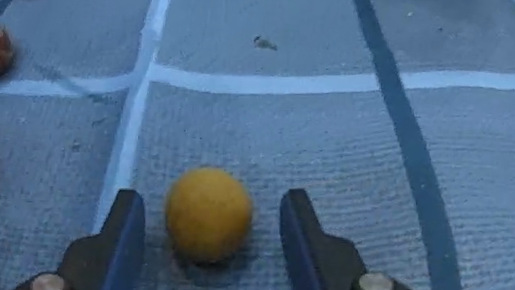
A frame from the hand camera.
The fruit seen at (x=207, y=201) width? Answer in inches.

Something like 1 inch.

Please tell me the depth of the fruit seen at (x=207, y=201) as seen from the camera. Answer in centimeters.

I'd estimate 11 centimeters.

